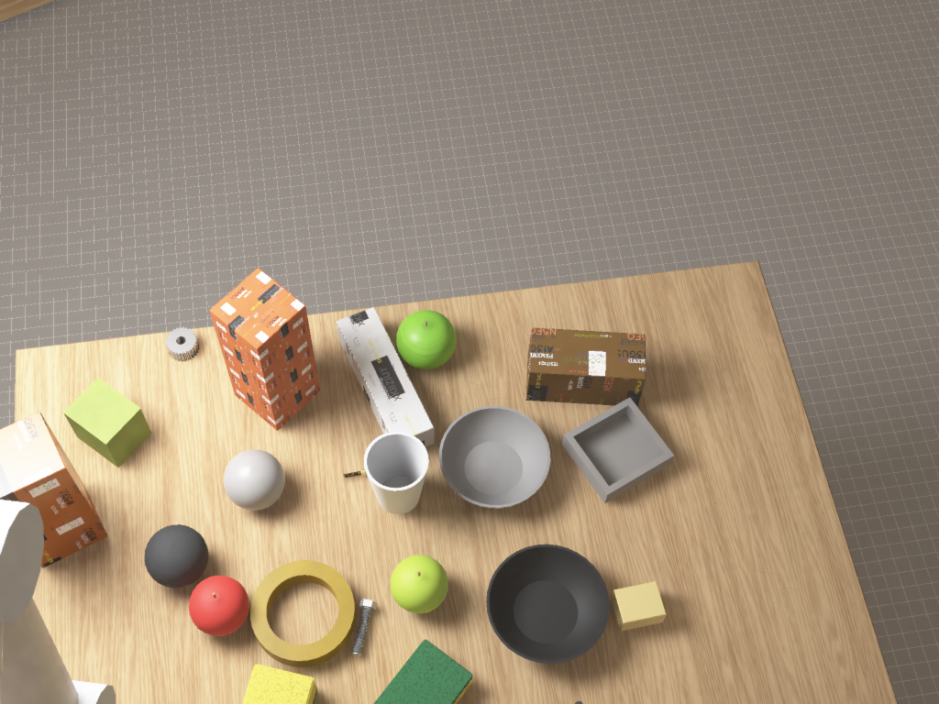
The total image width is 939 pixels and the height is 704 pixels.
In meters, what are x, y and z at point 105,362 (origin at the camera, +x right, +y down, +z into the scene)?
(-0.428, 0.012, 1.512)

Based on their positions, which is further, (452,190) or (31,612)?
(452,190)

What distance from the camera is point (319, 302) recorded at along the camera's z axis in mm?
2259

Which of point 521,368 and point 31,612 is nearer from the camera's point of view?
point 31,612

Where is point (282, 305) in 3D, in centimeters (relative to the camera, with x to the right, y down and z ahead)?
(-19.3, -4.8, 133.0)

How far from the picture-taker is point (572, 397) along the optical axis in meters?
1.486

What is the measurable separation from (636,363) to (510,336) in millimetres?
172

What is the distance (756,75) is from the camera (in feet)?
8.326

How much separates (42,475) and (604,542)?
0.596 meters

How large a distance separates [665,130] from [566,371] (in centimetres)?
115.0

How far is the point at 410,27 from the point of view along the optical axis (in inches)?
101.52

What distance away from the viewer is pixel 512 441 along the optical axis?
1466 millimetres

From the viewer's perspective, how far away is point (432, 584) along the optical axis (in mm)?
1334

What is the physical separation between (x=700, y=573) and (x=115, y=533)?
643 mm

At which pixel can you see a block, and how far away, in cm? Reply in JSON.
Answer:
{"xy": [638, 606], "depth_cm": 135.2}

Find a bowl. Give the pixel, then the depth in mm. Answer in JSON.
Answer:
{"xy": [547, 603], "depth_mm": 1377}

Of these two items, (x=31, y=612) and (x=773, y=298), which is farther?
(x=773, y=298)

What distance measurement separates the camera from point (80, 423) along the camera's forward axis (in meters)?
1.402

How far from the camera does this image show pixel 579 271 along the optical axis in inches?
90.68
